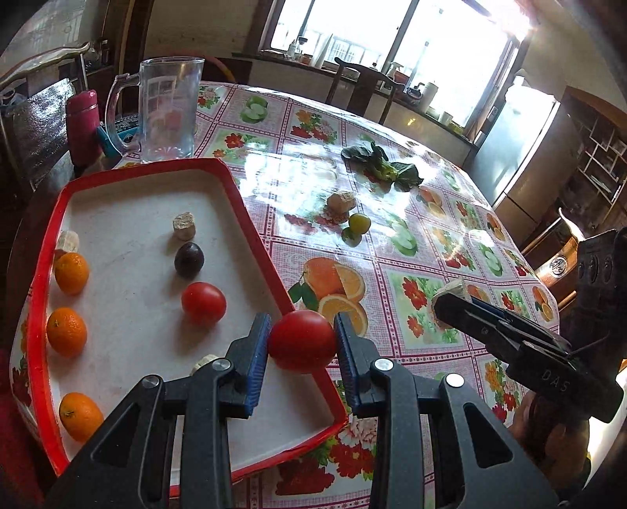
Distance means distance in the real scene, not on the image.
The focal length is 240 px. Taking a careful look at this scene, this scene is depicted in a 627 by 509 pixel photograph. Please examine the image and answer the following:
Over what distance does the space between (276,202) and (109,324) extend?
22.3 centimetres

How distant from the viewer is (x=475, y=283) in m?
0.312

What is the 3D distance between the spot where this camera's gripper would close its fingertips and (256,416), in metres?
0.078

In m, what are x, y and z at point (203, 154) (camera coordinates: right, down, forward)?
(-0.146, -0.153, 0.316)

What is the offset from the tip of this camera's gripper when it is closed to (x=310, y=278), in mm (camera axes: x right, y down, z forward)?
(9, -15, 97)

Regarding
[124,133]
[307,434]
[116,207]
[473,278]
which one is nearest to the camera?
[307,434]

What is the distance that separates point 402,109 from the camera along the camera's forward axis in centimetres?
131.9

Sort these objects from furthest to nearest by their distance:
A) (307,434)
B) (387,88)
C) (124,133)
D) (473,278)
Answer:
(387,88), (473,278), (124,133), (307,434)

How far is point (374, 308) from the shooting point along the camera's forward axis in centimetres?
22.5

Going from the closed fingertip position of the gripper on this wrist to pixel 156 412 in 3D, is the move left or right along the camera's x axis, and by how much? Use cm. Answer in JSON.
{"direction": "left", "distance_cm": 4.4}

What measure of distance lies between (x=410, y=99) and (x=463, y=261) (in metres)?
1.545

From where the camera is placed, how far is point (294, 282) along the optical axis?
0.720 ft

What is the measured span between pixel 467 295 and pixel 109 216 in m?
0.330

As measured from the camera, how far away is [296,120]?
420 millimetres

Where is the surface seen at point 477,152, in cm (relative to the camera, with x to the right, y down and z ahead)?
(137.5, -81.3, 138.2)

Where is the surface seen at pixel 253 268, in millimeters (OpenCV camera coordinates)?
(-41, 10, 206)

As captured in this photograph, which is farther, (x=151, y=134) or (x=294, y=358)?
(x=151, y=134)

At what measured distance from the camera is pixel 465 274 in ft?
1.041

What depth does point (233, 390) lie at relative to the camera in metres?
0.070

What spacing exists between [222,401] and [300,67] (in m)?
1.680

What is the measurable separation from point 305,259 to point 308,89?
1502 mm

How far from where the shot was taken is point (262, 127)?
386mm

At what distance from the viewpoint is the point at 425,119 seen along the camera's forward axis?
53.26 inches

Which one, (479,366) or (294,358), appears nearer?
(294,358)

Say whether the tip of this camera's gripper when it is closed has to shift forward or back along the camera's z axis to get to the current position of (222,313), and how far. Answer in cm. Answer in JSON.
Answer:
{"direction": "forward", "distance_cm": 3.1}

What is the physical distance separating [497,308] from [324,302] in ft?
0.500

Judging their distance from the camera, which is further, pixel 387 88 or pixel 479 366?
pixel 387 88
